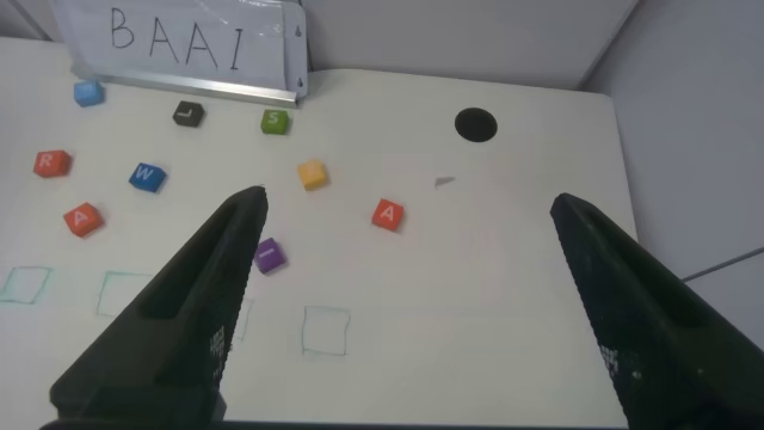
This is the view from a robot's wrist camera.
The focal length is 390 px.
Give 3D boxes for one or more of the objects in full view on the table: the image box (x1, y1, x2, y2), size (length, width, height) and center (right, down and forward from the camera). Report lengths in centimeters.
- red letter cube: [64, 203, 104, 238], [3.4, 3.1, 1.6], [-35.3, 0.7, 45.7] cm
- blue letter cube: [129, 162, 166, 192], [3.5, 3.2, 1.6], [-29.1, -4.4, 48.2] cm
- yellow cube: [297, 159, 327, 191], [3.4, 3.3, 1.7], [-8.7, -4.8, 49.0] cm
- red letter cube: [33, 150, 70, 178], [3.5, 3.3, 1.6], [-41.9, -6.2, 48.7] cm
- green letter cube: [261, 110, 289, 135], [3.2, 2.8, 1.7], [-14.1, -12.1, 52.2] cm
- black letter cube: [173, 102, 204, 128], [3.2, 3.0, 1.7], [-26.2, -13.5, 52.5] cm

